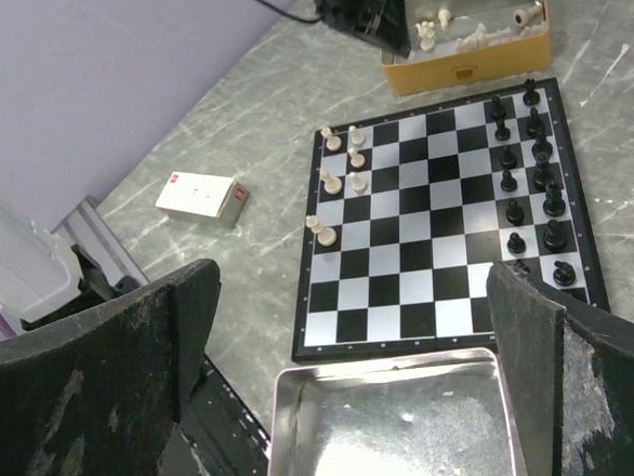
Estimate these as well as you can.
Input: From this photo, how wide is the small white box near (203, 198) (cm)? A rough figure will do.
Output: Best guess: 6 cm.
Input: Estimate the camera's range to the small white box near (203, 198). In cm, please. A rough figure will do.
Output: The depth is 57 cm.
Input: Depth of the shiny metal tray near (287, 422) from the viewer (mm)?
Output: Looks like 413 mm.
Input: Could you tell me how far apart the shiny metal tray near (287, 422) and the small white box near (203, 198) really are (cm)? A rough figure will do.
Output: ~29 cm
